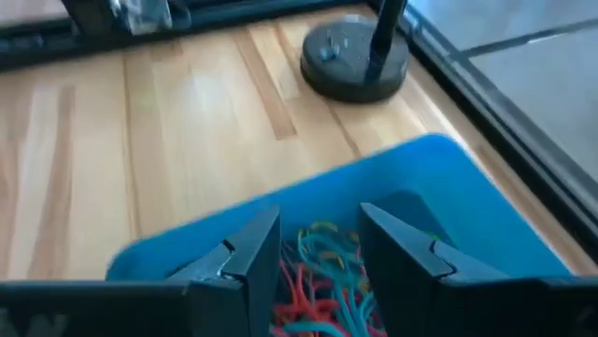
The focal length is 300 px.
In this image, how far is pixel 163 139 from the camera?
0.313 meters

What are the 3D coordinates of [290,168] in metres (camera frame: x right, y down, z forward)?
(-0.006, 0.000, 0.297)

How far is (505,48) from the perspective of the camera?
6.088ft

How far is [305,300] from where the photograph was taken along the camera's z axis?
0.192 metres

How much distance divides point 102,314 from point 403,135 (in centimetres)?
32.4

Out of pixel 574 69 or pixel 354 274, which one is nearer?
pixel 354 274

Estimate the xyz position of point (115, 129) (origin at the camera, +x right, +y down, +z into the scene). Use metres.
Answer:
(-0.192, -0.040, 0.318)

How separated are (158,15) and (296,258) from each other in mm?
351

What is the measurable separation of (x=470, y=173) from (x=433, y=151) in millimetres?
33

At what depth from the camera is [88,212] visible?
266 millimetres

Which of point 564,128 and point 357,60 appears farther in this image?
point 564,128

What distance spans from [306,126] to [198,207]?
137 millimetres

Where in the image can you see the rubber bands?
(325, 280)

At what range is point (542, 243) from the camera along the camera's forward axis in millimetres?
192

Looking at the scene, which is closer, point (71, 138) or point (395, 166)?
point (395, 166)

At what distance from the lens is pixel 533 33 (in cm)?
195.3

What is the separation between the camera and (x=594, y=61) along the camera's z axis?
1.798 m

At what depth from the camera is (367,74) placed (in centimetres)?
33.5
